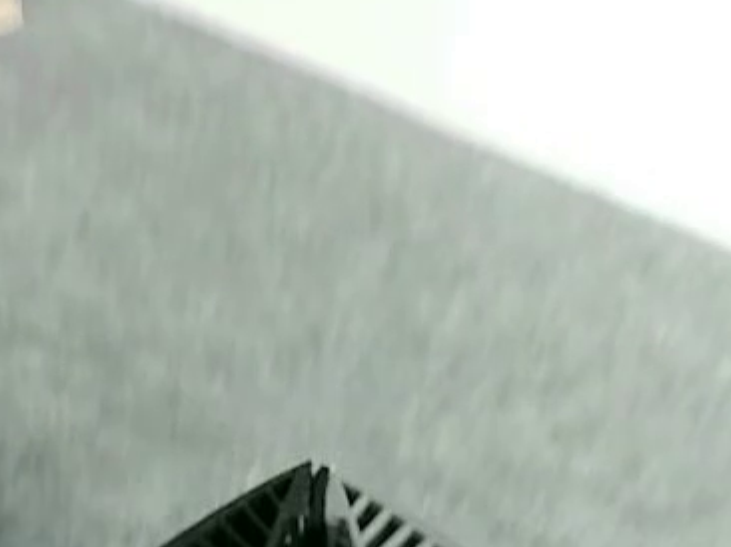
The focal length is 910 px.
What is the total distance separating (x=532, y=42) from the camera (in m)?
0.525

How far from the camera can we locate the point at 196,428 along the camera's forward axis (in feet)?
1.067

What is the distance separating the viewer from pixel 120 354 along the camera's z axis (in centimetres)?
34.1

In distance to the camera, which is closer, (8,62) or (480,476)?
(480,476)

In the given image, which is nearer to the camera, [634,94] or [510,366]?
[510,366]

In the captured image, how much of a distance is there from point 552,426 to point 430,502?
0.227 feet

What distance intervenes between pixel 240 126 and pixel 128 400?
179 mm

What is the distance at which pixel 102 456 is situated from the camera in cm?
30.6

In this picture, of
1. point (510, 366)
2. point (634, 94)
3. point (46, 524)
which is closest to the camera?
point (46, 524)

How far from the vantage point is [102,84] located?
0.452 m

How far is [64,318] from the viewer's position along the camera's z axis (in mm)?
346

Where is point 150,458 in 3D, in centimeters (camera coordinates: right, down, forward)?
(-7.5, 6.4, 31.0)

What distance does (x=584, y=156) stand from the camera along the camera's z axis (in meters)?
0.553

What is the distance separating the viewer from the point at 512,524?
32.7 cm

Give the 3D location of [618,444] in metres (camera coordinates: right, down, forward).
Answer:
(0.103, 0.069, 0.368)

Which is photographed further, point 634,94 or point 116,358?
point 634,94

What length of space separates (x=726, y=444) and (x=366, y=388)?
155 mm

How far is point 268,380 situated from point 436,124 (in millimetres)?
232

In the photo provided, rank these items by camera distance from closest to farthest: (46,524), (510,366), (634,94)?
(46,524), (510,366), (634,94)

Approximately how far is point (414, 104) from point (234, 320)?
0.250 metres

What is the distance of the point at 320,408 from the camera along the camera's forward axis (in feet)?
1.137

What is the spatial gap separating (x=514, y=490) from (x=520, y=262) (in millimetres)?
133

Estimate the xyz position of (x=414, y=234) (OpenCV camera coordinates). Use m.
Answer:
(0.023, -0.018, 0.433)
